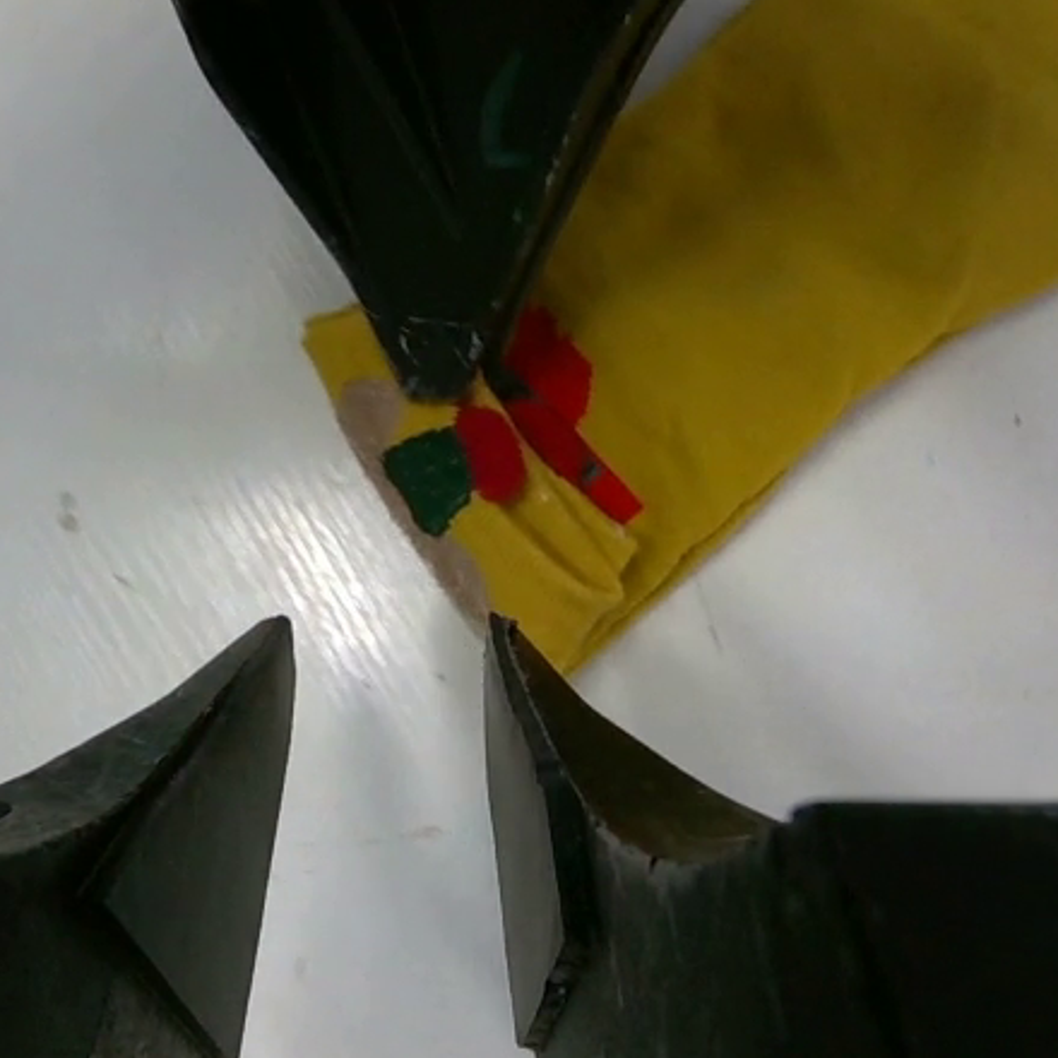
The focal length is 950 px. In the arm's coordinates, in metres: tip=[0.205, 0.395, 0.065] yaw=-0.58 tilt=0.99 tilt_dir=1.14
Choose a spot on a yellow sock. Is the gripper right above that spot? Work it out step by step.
Yellow sock: at (914, 138)
Where the gripper would land: (452, 639)
Error right in the picture ≈ 0.091 m
Error up in the picture ≈ 0.094 m
Picture right, in the arm's axes = (cos(yaw), sin(yaw)) = (cos(-0.58), sin(-0.58)) = (0.836, -0.548)
Picture up, in the arm's axes = (-sin(yaw), cos(yaw)) = (0.548, 0.836)
Move = error right × picture right + error up × picture up = 0.091 × (0.836, -0.548) + 0.094 × (0.548, 0.836) = (0.128, 0.029) m
New position = tip + move = (0.205, 0.395) + (0.128, 0.029) = (0.333, 0.424) m
Length of the move = √(0.128² + 0.029²) = 0.131 m
Lined up (within 0.02 m)? 0.131 ≥ 0.02, so no
